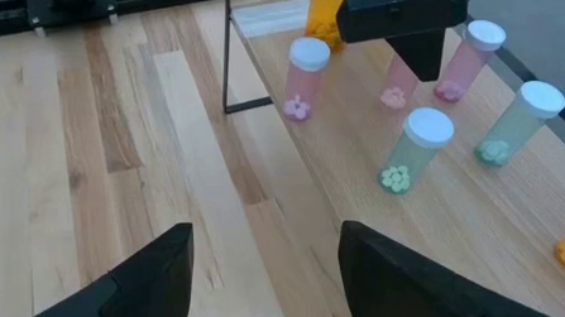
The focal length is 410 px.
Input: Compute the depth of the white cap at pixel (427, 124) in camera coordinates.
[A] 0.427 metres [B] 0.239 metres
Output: [B]
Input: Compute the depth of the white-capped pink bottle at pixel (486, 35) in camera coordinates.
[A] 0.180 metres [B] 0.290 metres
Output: [B]
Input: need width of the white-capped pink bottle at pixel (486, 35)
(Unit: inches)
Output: 0.9 inches
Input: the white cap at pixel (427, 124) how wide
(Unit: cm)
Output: 2.7 centimetres
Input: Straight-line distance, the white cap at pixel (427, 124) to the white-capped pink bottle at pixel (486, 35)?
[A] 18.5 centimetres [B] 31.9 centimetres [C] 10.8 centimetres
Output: [C]
